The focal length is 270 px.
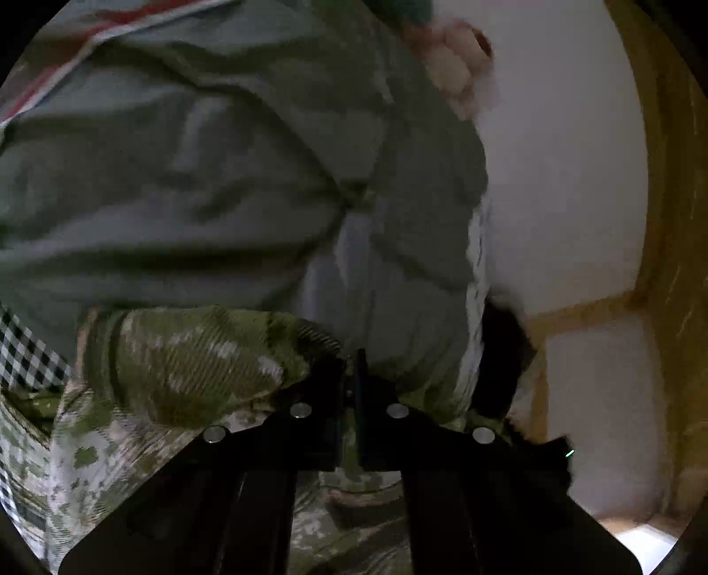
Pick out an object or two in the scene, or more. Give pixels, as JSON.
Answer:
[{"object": "crumpled grey cloth", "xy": [221, 177]}]

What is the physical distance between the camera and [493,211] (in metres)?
0.86

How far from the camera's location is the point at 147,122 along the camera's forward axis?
0.369 ft

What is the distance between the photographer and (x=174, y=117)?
0.12 m
